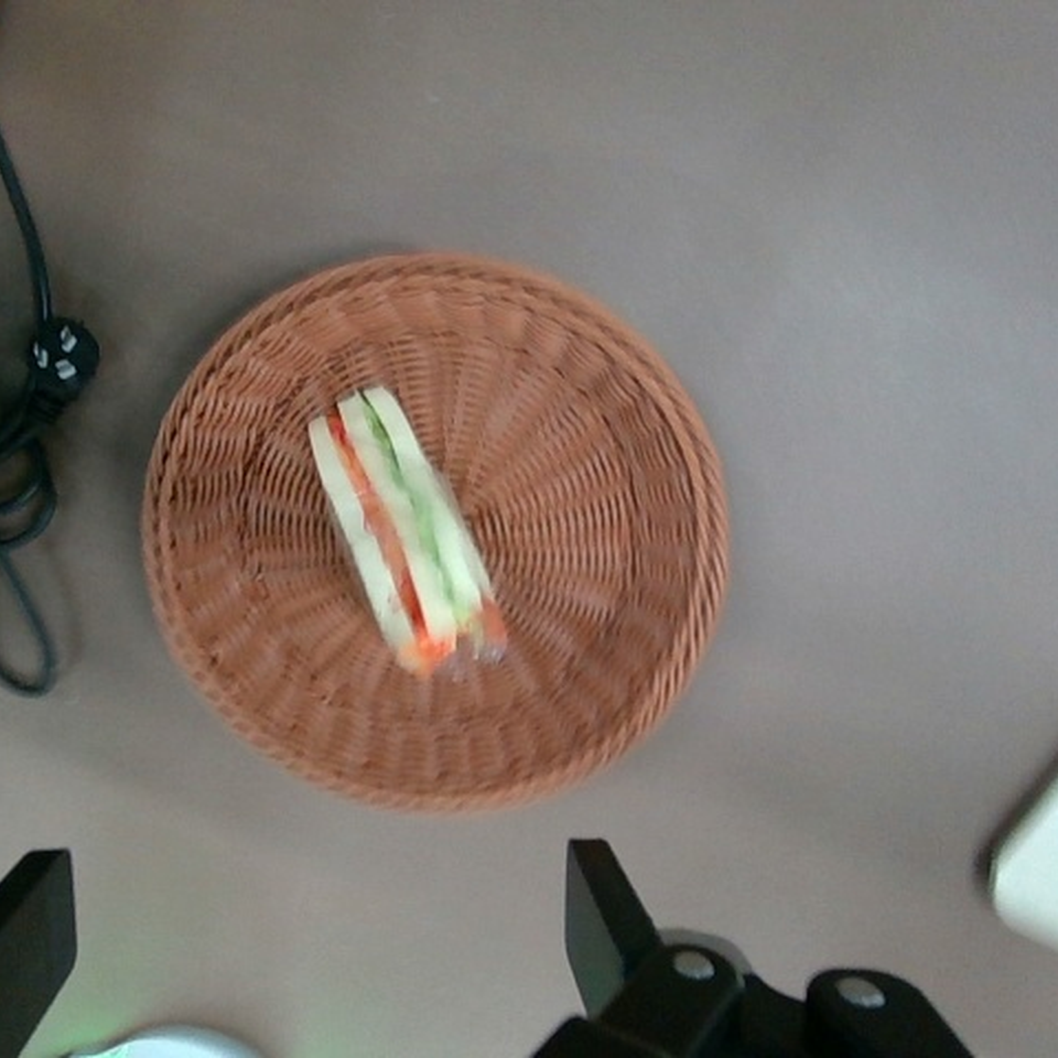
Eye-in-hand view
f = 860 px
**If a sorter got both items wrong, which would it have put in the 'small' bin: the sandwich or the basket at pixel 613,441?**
The basket

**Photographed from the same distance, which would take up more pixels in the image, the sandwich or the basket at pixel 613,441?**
The basket

